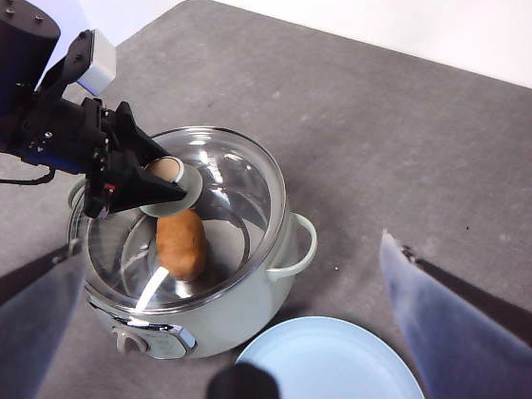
- tool tip to the plate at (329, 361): 37.9 cm
- end effector to the orange-brown potato axial: 29.0 cm
- axial distance tip to the steamer: 22.6 cm
- TCP lateral offset to the steamer: 0.3 cm right
- required vertical TCP shift to the steamer, wrist frame: 20.6 cm down
